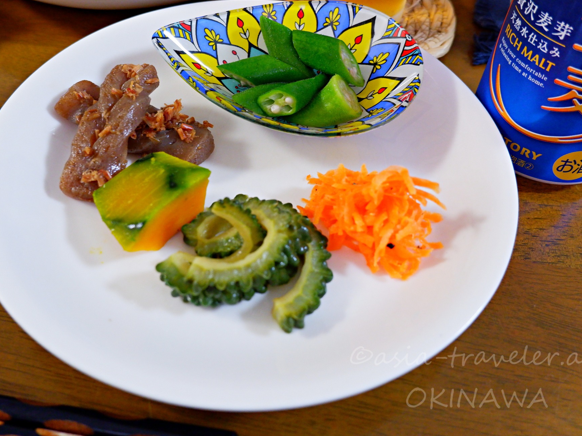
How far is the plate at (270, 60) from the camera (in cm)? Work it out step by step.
Edge pixels: (162, 55), (422, 55)
Physical span ~ 12.7 cm
Span in the image = 422 - 162 = 260 px
Focal length ~ 550 px
Distance = focal length * physical span / span in the image = 550 * 12.7 / 260 = 26.9 cm
